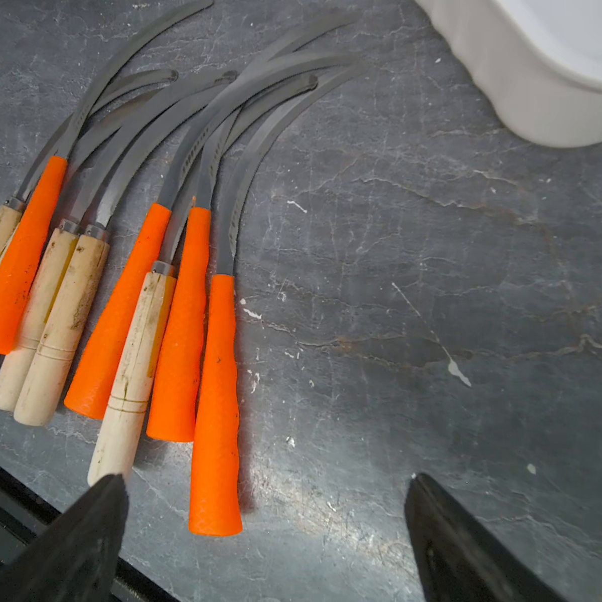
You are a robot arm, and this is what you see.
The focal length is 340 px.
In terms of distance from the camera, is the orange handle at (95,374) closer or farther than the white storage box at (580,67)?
farther
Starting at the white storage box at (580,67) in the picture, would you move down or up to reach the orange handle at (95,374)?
down
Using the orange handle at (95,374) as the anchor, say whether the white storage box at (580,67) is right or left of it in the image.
right
